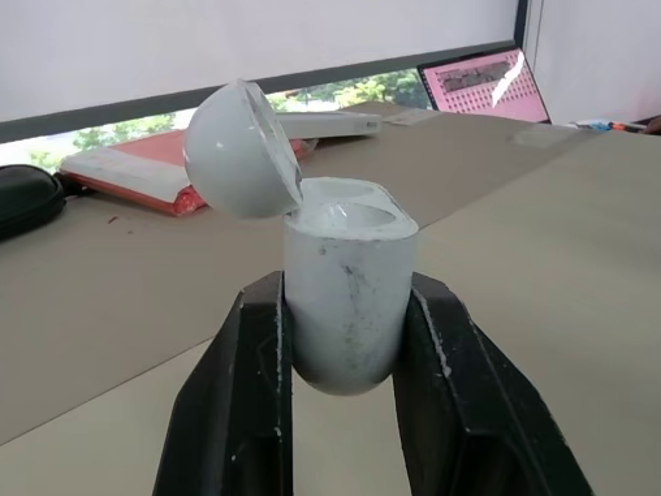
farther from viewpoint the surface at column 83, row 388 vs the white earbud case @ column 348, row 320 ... surface at column 83, row 388
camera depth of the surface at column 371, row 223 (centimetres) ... 8
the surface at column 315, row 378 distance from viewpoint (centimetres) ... 8
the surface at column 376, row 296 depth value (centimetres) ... 7
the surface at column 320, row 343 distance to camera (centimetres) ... 8
